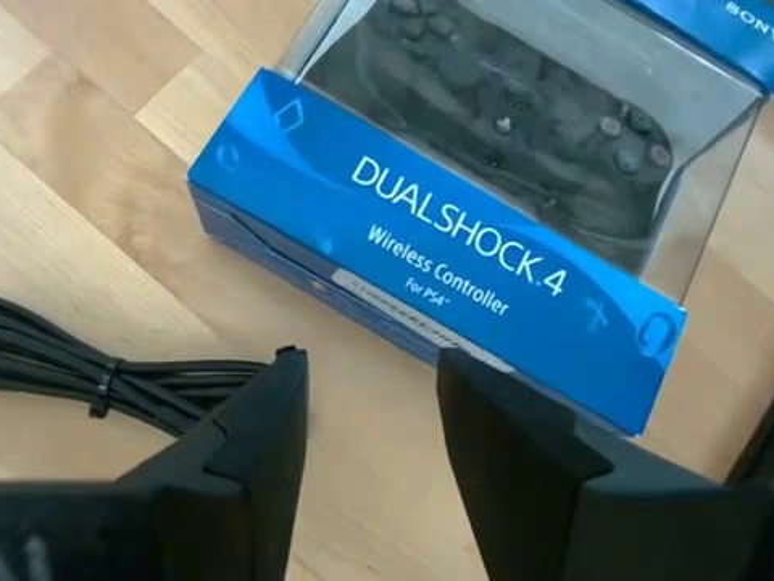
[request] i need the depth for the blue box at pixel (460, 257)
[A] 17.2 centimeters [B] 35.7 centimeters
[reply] A
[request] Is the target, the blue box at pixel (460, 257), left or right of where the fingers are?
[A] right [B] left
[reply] A
